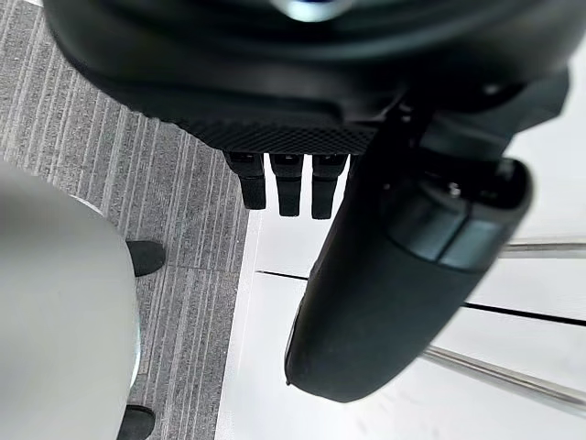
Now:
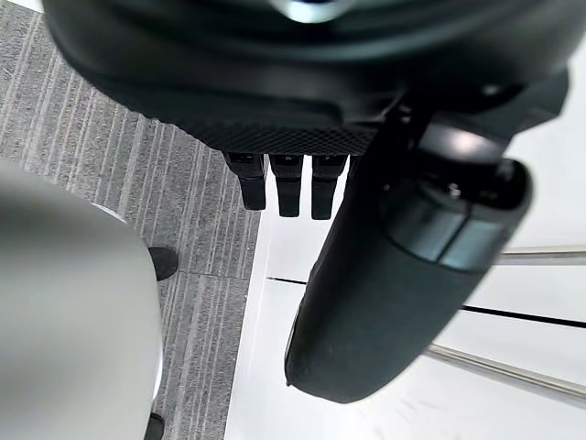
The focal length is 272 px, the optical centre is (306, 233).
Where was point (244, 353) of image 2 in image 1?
[234, 346]
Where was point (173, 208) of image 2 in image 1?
[159, 200]
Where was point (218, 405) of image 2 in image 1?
[209, 398]
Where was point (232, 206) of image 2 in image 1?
[220, 198]
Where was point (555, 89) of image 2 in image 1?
on the gripper
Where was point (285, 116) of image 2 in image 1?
on the gripper
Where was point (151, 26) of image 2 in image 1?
on the gripper
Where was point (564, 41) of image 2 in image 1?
on the gripper
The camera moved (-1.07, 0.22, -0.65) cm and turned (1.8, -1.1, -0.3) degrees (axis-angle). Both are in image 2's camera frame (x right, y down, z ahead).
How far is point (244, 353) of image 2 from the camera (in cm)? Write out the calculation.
In image 1: (234, 346)
Lens distortion: small
Corrected for the turn = (234, 346) rotated by (-1.8, 1.1, 0.3) degrees = (238, 355)
Parallax in x = 238 − 244 = -6 px, too small to triangulate
Depth by eye ≈ 56.6 cm
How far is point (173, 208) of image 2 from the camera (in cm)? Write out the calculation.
In image 1: (159, 200)
Lens distortion: small
Corrected for the turn = (159, 200) rotated by (-1.8, 1.1, 0.3) degrees = (166, 208)
Parallax in x = 166 − 173 = -7 px, too small to triangulate
Depth by eye ≈ 56.6 cm
